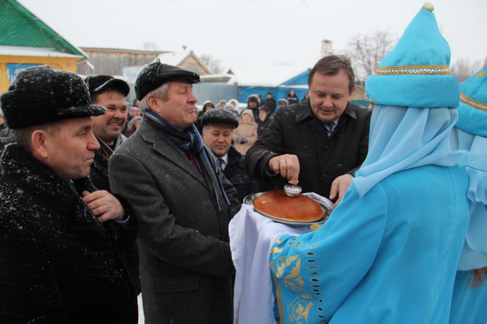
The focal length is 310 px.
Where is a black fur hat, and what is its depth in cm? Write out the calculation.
Pixel: (160, 77)
Opposite edges: (135, 83), (196, 73)
Size in pixels = √((196 - 135)² + (83 - 73)²) = 62 px
Real size ≈ 28.6 cm
Depth = focal length × real size / size in pixels = 310 × 28.6 / 62 = 143.0 cm
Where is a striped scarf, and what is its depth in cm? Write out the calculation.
Pixel: (194, 147)
Opposite edges: (149, 110), (229, 205)
Size in pixels = √((229 - 149)² + (205 - 110)²) = 124 px
Real size ≈ 61.4 cm
Depth = focal length × real size / size in pixels = 310 × 61.4 / 124 = 153.5 cm
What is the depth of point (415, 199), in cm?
83.4
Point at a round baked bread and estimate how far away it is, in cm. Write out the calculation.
Pixel: (288, 206)
Opposite edges: (253, 200), (324, 212)
Size in pixels = √((324 - 253)² + (212 - 200)²) = 72 px
Real size ≈ 28.3 cm
Depth = focal length × real size / size in pixels = 310 × 28.3 / 72 = 121.8 cm
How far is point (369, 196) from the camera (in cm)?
84.5
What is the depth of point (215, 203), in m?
1.512
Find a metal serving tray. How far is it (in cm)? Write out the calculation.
Pixel: (289, 221)
Opposite edges: (243, 203), (326, 219)
Size in pixels = √((326 - 243)² + (219 - 203)²) = 85 px
Real size ≈ 31.8 cm
Depth = focal length × real size / size in pixels = 310 × 31.8 / 85 = 116.0 cm
